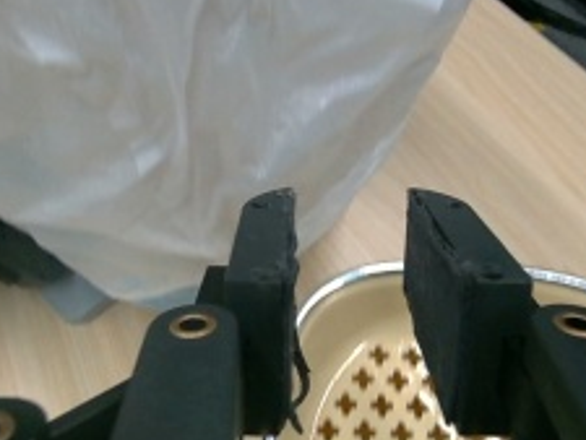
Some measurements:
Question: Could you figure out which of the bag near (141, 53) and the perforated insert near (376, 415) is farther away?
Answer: The perforated insert

